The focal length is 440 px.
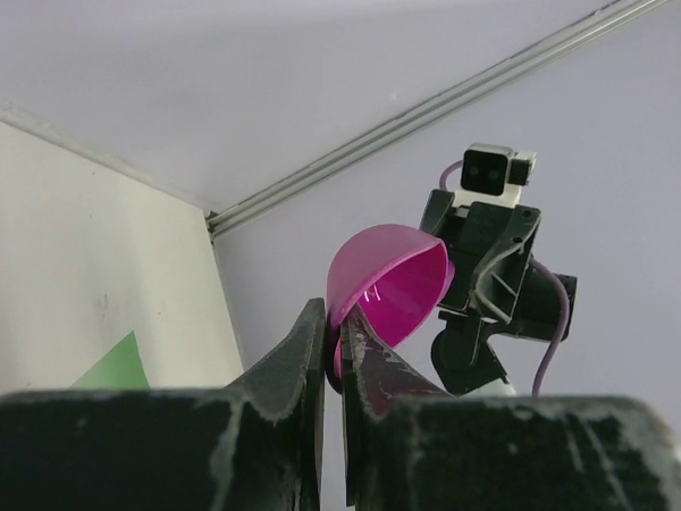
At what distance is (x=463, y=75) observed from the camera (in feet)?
2.623

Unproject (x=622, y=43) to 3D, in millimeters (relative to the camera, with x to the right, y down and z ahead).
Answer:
(498, -374, 771)

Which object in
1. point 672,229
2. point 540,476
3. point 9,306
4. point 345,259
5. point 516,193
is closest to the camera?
point 540,476

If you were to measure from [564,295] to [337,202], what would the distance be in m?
0.535

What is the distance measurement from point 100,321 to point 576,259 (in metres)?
0.724

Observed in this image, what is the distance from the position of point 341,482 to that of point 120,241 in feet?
1.772

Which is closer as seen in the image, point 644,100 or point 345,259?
point 345,259

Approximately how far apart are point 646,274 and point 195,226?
2.585ft

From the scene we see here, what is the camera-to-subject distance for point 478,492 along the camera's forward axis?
0.029m

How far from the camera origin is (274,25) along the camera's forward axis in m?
0.565

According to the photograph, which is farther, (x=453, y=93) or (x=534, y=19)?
(x=453, y=93)

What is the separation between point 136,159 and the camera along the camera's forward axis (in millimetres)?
711

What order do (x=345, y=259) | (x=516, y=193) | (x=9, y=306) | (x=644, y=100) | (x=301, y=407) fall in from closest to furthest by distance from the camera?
(x=301, y=407) → (x=345, y=259) → (x=516, y=193) → (x=9, y=306) → (x=644, y=100)

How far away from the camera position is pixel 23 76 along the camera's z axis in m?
0.511

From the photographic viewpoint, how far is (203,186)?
33.22 inches

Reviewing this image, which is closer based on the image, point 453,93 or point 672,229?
point 672,229

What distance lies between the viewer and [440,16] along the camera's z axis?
2.126 ft

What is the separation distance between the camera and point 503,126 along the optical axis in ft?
2.657

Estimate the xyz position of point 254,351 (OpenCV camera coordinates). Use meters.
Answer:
(-0.170, 0.190, 0.878)

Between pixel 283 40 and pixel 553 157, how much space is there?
0.502 meters

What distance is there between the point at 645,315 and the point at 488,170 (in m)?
0.474

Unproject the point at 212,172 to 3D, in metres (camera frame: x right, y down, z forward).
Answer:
(-0.234, -0.153, 0.809)

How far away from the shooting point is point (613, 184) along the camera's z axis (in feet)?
2.415
